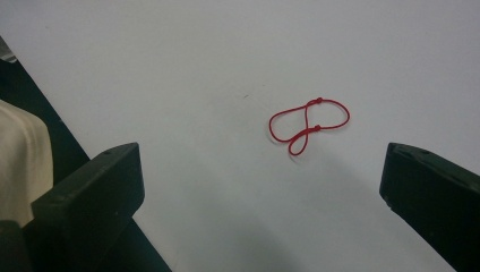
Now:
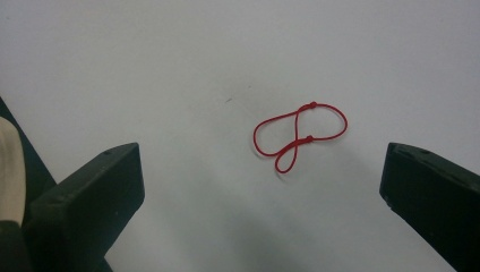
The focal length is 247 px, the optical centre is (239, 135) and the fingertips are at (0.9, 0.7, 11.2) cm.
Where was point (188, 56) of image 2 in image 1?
[207, 58]
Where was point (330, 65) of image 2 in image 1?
[332, 67]
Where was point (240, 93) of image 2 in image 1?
[255, 90]
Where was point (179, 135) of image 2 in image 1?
[202, 125]
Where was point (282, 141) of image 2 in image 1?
[294, 130]
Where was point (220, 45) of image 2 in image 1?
[235, 50]
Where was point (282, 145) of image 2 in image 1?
[294, 133]
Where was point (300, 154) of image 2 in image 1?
[310, 140]
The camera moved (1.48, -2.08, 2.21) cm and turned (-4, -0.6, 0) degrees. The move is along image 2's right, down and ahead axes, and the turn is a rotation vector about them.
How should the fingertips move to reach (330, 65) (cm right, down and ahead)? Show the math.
In image 1: (332, 67)
Lens distortion: small
Corrected for the turn = (332, 67) rotated by (4, 0.6, 0) degrees = (337, 48)
Disparity in y = 48 - 65 = -17 px
Pixels from centre = 48 - 135 = -87 px
Depth = (focal length * move down - pixels from centre * move ahead) / disparity = (247 * (-2.08) - (-87) * 2.21) / (-17) = (-513.76 - (-192.27)) / (-17) = -321.49 / (-17) = 18.9 cm
Right of the camera = (x - centre x) * depth / focal length = (330 - 239) * 18.9 / 247 = 7.0 cm
Down from the camera = (y - centre y) * depth / focal length = (65 - 135) * 18.9 / 247 = -5.4 cm
Offset = (right, down, depth) - fingertips = (7.0, -5.4, 18.9) - (0.9, 0.7, 11.2) = (6.1, -6.1, 7.7) cm
Between the fingers? no
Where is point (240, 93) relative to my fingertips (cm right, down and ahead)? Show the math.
In image 1: (255, 90)
Lens distortion: small
Corrected for the turn = (255, 90) rotated by (4, 0.6, 0) degrees = (258, 72)
Disparity in y = 72 - 93 = -21 px
Pixels from centre = 72 - 135 = -63 px
Depth = (focal length * move down - pixels from centre * move ahead) / disparity = (247 * (-2.08) - (-63) * 2.21) / (-21) = (-513.76 - (-139.23)) / (-21) = -374.53 / (-21) = 17.8 cm
Right of the camera = (x - centre x) * depth / focal length = (240 - 239) * 17.8 / 247 = 0.1 cm
Down from the camera = (y - centre y) * depth / focal length = (93 - 135) * 17.8 / 247 = -3.0 cm
Offset = (right, down, depth) - fingertips = (0.1, -3.0, 17.8) - (0.9, 0.7, 11.2) = (-0.8, -3.7, 6.6) cm
Between the fingers? no
